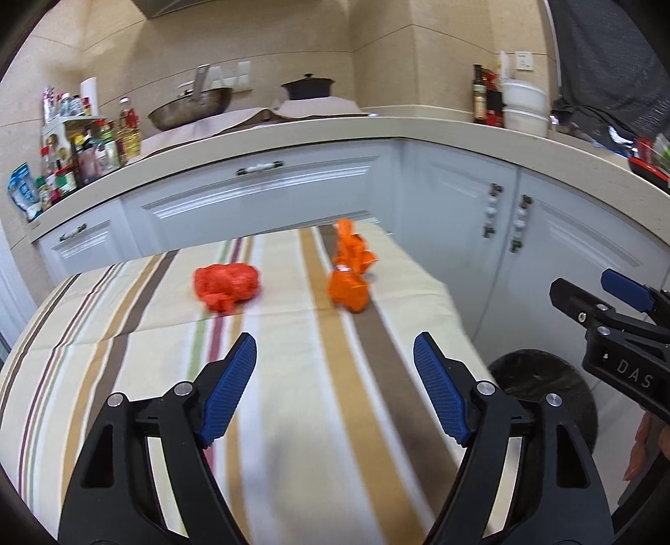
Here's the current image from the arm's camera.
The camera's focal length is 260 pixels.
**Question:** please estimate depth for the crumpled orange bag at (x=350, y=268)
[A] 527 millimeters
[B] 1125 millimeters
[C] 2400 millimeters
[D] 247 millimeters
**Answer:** [D] 247 millimeters

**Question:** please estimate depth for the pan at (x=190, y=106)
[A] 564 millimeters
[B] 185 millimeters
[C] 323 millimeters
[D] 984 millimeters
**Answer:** [A] 564 millimeters

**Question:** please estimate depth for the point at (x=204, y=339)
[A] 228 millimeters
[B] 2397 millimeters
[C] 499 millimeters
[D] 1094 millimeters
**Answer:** [A] 228 millimeters

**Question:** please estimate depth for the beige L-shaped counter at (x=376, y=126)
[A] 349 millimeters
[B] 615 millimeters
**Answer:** [B] 615 millimeters

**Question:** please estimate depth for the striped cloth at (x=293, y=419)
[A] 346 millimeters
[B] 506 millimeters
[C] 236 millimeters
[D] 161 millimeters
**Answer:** [D] 161 millimeters

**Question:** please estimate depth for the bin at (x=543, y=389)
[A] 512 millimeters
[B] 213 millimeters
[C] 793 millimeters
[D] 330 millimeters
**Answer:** [D] 330 millimeters

